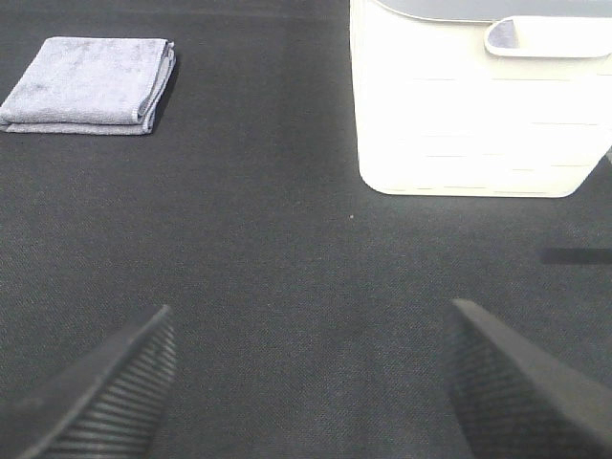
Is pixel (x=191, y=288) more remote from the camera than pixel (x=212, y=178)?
no

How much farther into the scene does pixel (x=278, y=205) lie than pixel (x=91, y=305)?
The distance from the camera to pixel (x=278, y=205) minus the distance to pixel (x=91, y=305) comes out to 6.9 centimeters.

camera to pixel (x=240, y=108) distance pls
The range from the camera to pixel (x=240, y=108) is 55.5 centimeters.

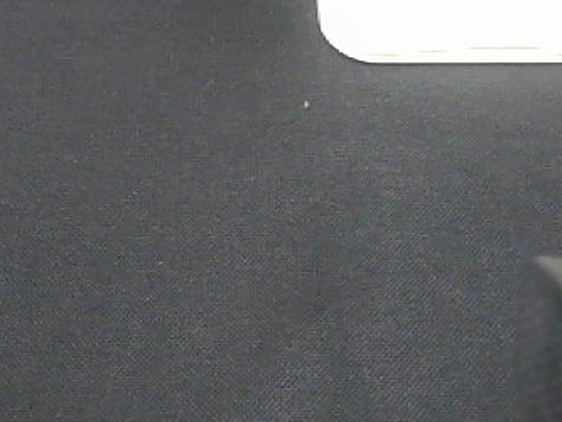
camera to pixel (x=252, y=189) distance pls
The range from the camera to pixel (x=252, y=189) is 42.1 centimeters.

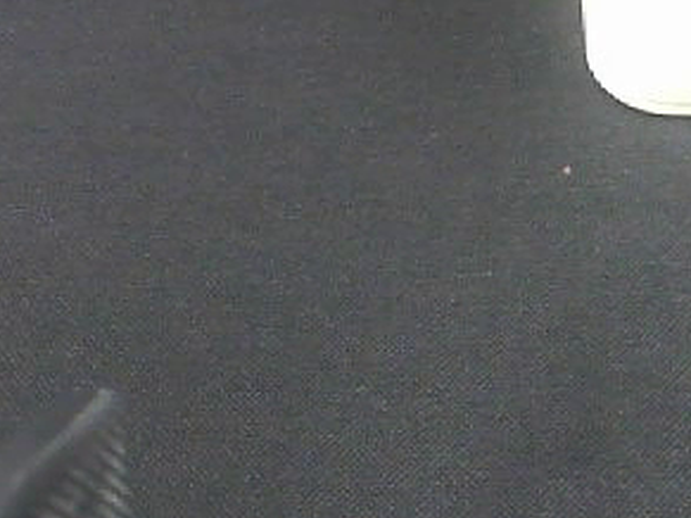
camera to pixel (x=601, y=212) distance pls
The range from the camera to pixel (x=601, y=212) is 43.4 centimeters.

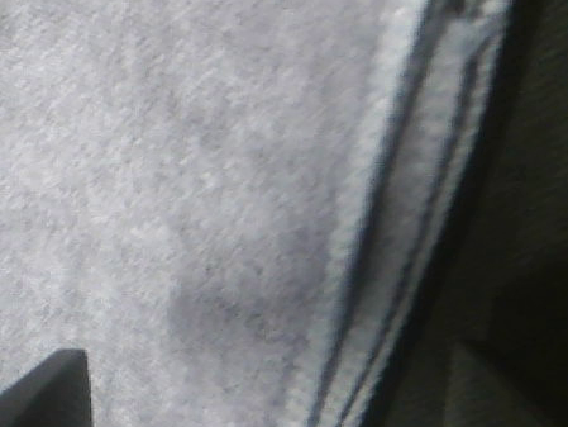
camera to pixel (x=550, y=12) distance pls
The range from the camera to pixel (x=550, y=12) is 11.5 centimeters.

